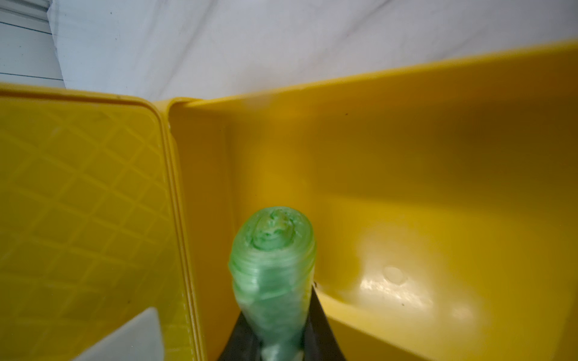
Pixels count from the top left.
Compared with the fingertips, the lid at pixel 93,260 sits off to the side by 6.7 cm to the left.
